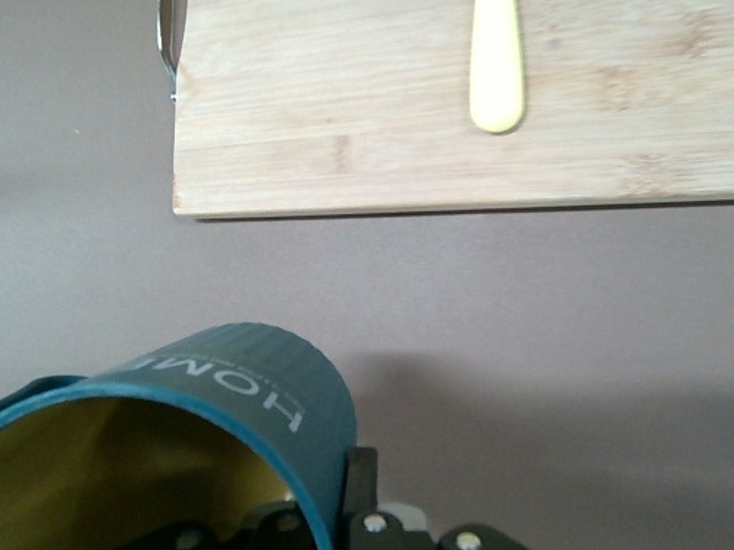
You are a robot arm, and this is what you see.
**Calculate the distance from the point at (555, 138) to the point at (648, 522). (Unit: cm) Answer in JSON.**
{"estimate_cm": 16.8}

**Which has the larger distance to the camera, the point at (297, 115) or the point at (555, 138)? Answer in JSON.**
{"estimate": "point at (297, 115)"}

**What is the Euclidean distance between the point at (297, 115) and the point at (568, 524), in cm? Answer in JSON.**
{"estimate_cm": 23.1}

